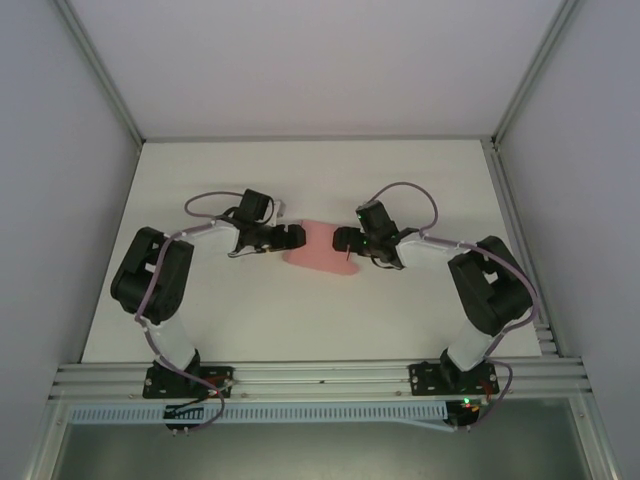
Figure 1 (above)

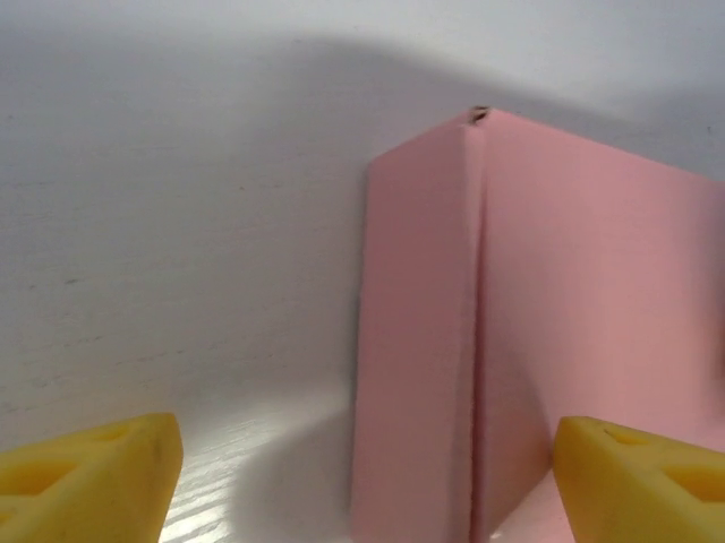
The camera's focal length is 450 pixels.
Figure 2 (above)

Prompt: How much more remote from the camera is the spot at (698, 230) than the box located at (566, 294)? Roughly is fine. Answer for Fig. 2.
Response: 3 cm

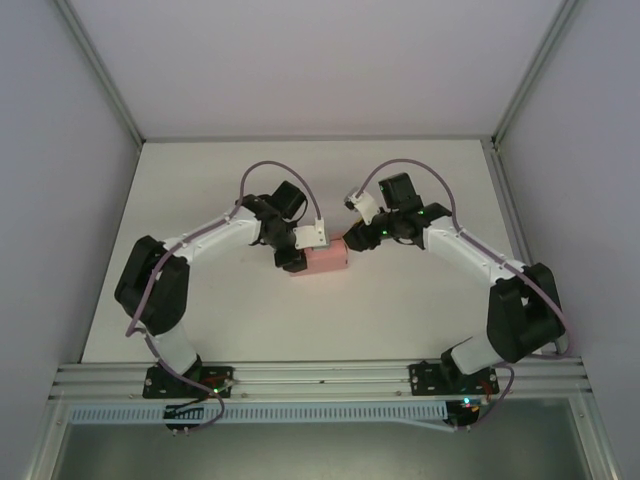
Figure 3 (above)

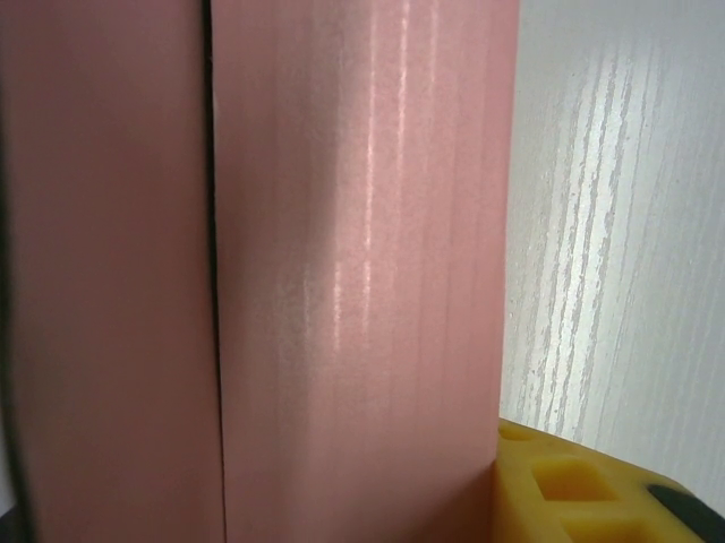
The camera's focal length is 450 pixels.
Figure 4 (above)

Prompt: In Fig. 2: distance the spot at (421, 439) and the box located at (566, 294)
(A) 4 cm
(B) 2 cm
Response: (A)

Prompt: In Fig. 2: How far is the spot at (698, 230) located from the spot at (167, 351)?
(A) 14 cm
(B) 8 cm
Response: (A)

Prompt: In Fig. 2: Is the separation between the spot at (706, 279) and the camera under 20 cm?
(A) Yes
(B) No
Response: (A)

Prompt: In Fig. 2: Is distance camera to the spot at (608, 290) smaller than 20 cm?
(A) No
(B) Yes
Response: (B)

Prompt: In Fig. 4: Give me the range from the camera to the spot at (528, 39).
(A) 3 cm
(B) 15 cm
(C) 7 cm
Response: (B)

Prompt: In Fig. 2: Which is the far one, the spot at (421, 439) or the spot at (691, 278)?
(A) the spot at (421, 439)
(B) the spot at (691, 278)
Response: (B)

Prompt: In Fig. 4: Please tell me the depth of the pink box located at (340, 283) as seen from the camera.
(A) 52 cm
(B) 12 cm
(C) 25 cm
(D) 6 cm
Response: (D)

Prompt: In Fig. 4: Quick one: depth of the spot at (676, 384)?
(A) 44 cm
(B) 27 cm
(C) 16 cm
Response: (C)

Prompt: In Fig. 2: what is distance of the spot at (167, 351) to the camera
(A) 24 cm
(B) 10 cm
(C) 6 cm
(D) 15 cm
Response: (B)

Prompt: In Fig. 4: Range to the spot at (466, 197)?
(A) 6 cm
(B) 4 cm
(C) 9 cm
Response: (A)

